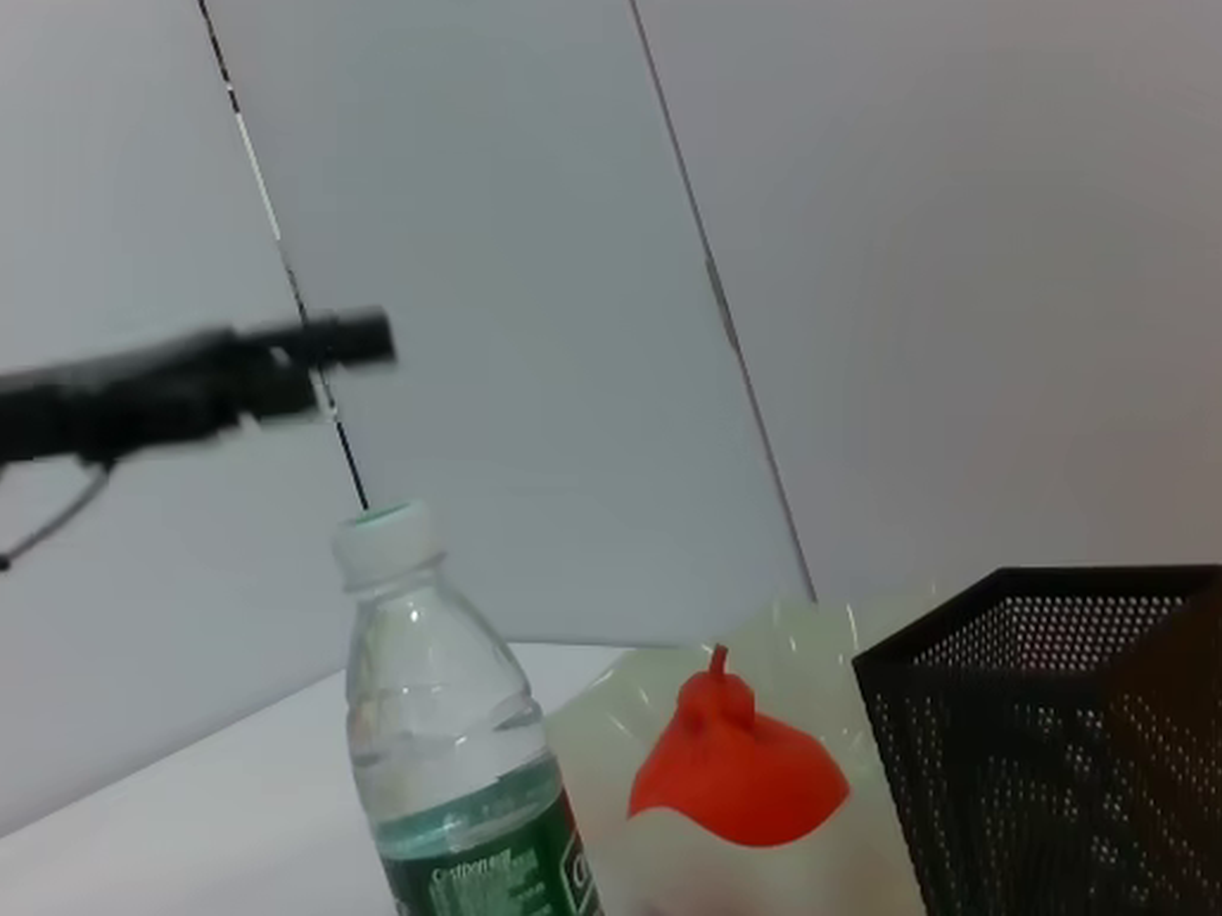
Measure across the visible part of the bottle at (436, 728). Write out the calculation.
Actual span ≈ 5.7 cm
Endpoints: (351, 754), (533, 699)
Apparent span = √((533 - 351)² + (754 - 699)²) = 190 px
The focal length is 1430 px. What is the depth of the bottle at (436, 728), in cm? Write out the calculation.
Distance = focal length × actual span / apparent span = 1430 × 5.7 / 190 = 42.9 cm
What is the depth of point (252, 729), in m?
0.93
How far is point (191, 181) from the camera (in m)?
1.00
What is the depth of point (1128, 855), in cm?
33.2
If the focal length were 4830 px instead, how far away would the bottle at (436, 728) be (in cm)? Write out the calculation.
Distance = focal length × actual span / apparent span = 4830 × 5.7 / 190 = 144.9 cm
